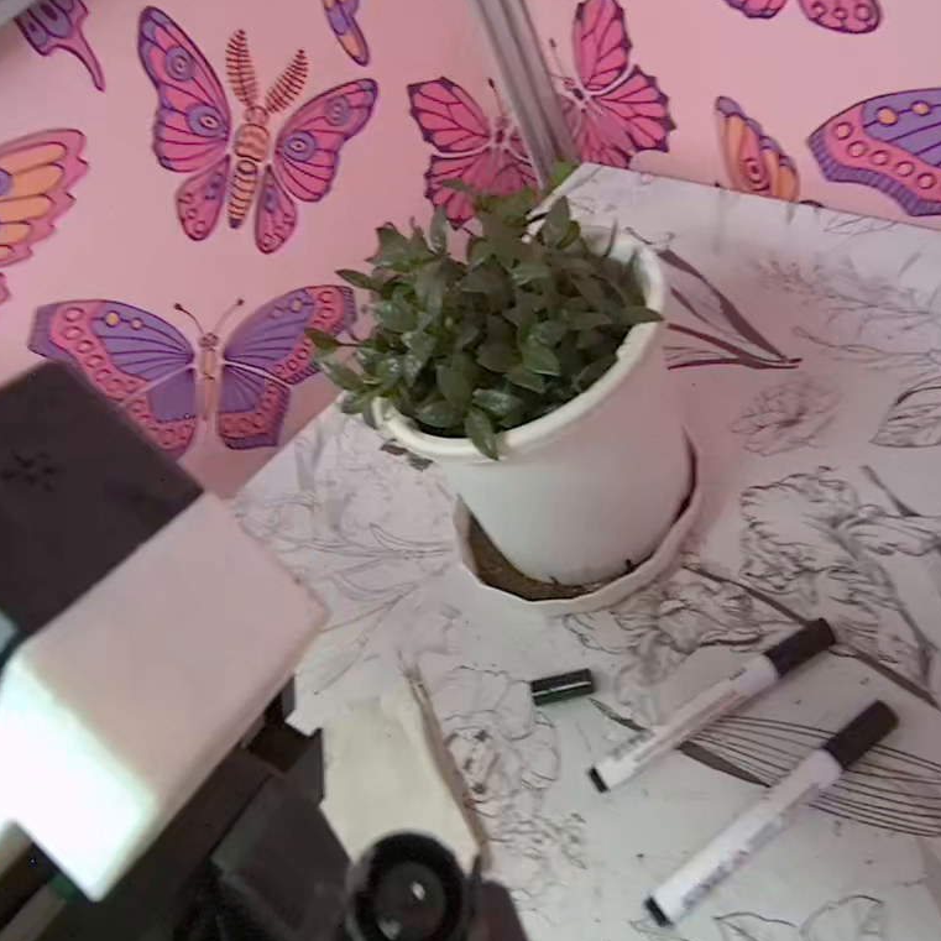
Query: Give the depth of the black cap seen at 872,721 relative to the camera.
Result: 37.6 centimetres
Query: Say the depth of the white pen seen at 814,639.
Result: 41.2 centimetres
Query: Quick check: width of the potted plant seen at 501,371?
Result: 15.6 centimetres
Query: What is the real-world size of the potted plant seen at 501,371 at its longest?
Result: 22.4 centimetres
